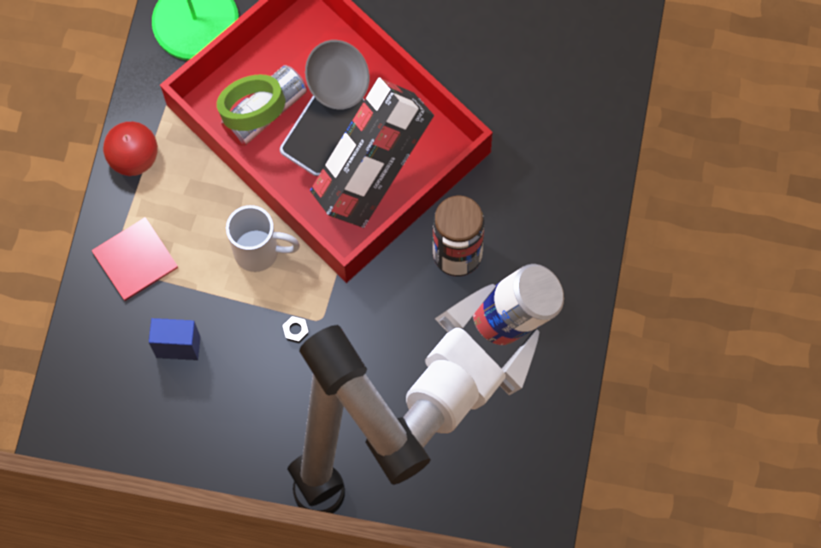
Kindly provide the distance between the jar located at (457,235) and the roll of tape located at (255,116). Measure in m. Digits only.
0.36
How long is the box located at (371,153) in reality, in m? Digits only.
0.21
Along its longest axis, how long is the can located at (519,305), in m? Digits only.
0.12
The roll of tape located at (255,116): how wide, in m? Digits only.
0.10
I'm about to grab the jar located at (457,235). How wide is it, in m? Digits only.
0.07
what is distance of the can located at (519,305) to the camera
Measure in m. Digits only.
2.30
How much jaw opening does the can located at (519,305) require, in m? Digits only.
0.07
